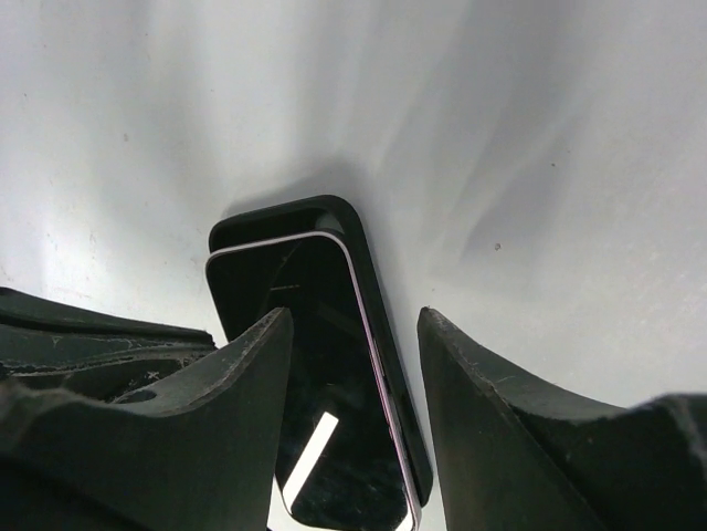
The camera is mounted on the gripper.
Measured from the camera, the farther of the surface at 197,510 and the surface at 263,464 is the surface at 263,464.
Seen from the camera, the surface at 431,146 lies at a depth of 15 centimetres.
From where the picture was taken, the surface at 190,361 is about 17 centimetres away.
Relative to the camera, the surface at 201,117 sits at a depth of 19 centimetres.
Of the surface at 170,25 and the surface at 155,172, the one nearer the lens is the surface at 170,25.
